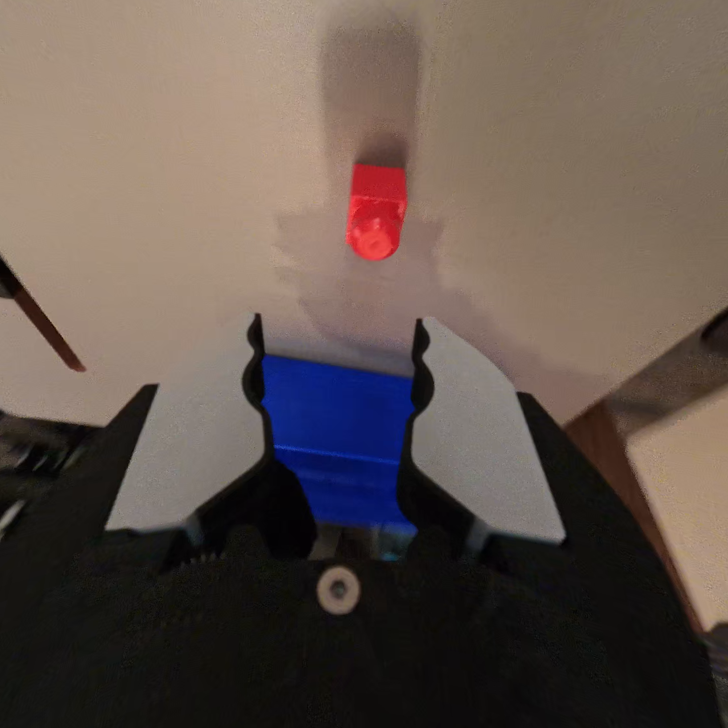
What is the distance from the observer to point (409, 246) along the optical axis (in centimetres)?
25.6

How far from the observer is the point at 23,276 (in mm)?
286

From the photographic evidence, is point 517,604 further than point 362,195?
No

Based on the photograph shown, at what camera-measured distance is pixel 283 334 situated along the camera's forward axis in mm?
341

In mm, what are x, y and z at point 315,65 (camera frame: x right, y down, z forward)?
(-25, -150, 168)

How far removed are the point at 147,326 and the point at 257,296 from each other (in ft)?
0.42

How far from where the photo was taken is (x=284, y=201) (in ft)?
0.75

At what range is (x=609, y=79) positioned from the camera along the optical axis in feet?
0.57

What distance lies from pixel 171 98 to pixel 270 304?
0.523 feet

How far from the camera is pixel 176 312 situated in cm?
31.9

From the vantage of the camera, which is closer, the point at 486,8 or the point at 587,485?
the point at 587,485

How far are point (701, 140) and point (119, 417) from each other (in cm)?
29.7

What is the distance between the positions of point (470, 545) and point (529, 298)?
10.61 inches

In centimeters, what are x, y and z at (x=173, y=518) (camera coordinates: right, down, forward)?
(-3.3, 2.6, 6.1)

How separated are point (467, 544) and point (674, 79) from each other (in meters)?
0.24

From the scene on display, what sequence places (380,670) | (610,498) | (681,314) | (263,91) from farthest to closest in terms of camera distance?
(681,314), (263,91), (610,498), (380,670)

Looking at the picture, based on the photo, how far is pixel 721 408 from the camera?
1736mm

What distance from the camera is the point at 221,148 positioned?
0.20 m

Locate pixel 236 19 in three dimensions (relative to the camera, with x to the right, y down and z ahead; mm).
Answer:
(-60, -161, 153)

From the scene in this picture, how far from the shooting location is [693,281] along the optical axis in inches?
11.02

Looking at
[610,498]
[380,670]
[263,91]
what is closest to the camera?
[380,670]

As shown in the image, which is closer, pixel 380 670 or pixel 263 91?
pixel 380 670

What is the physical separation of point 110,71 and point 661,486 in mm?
2499
